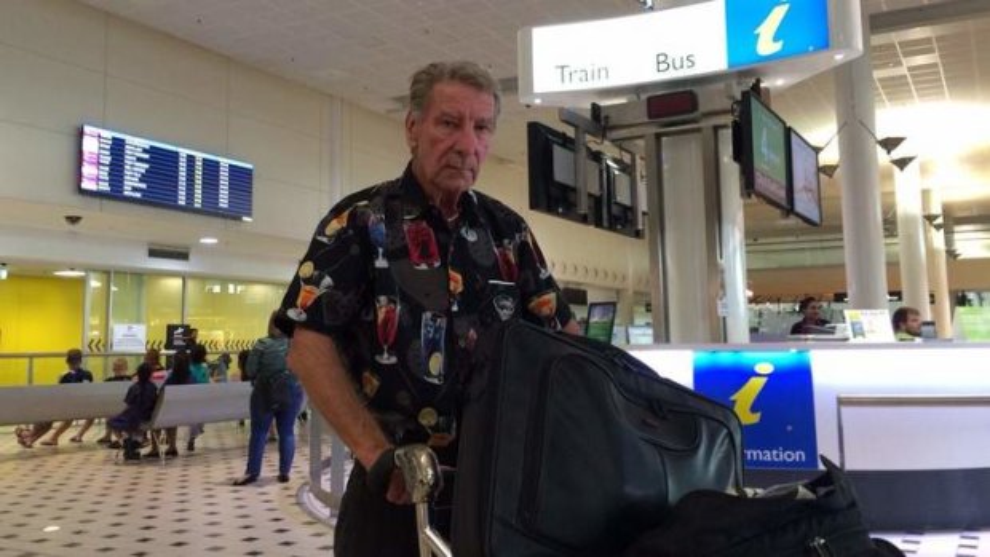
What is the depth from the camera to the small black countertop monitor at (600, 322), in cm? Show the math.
Edge pixels: (603, 301), (597, 340)
True size across the view ≈ 36.3 cm
Size in pixels = sqrt((603 - 597)^2 + (340 - 301)^2) = 39 px
Focal length ≈ 810 px
Distance from the camera = focal length * true size / size in pixels = 810 * 36.3 / 39 = 753.9 cm
